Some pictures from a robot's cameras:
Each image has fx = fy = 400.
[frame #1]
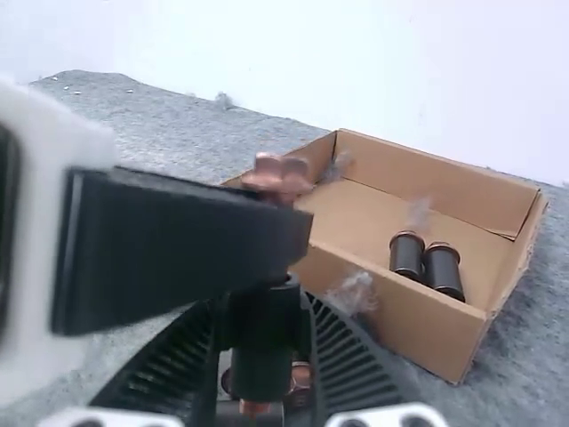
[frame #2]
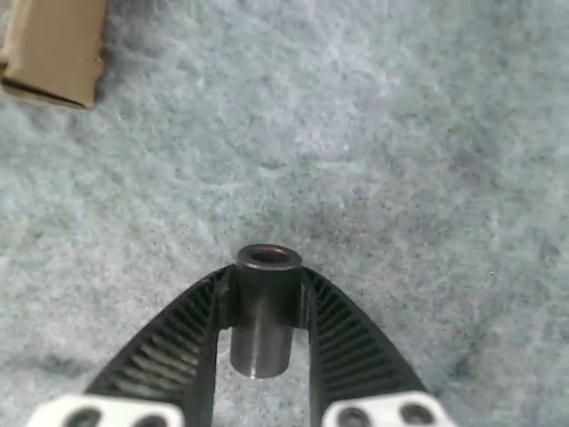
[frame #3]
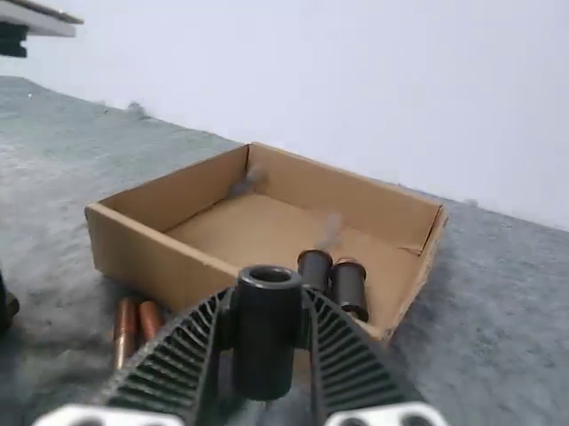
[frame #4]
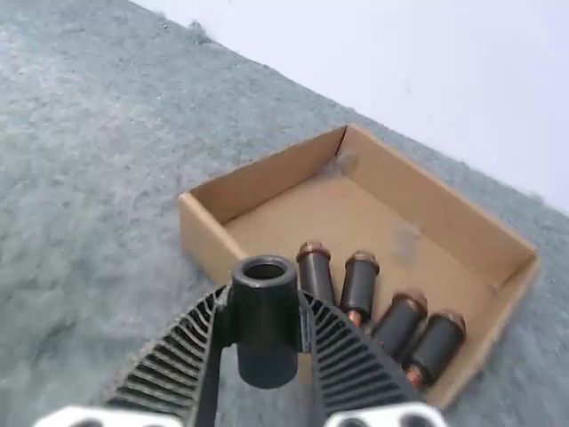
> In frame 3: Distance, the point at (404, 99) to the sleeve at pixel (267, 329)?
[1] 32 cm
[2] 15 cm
1
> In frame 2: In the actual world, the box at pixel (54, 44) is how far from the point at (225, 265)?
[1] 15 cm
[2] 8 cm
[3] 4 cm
2
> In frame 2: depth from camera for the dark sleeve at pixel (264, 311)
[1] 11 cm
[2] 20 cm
1
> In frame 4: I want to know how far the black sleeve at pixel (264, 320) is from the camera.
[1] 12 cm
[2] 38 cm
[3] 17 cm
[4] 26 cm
1
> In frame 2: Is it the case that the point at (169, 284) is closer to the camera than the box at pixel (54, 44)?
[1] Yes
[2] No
2
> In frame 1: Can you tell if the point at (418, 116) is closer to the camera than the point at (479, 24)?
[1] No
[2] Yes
1
